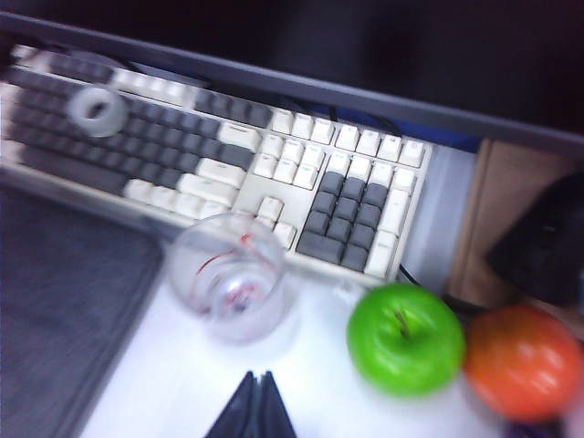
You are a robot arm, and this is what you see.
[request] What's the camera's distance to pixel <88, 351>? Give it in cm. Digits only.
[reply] 32.5
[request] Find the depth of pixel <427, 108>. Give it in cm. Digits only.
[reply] 22.2
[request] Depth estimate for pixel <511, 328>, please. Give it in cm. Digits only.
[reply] 27.6
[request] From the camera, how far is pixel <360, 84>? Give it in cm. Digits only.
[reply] 22.4
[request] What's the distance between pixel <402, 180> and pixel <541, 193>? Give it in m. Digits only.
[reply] 0.114
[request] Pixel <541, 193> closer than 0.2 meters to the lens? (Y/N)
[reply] N
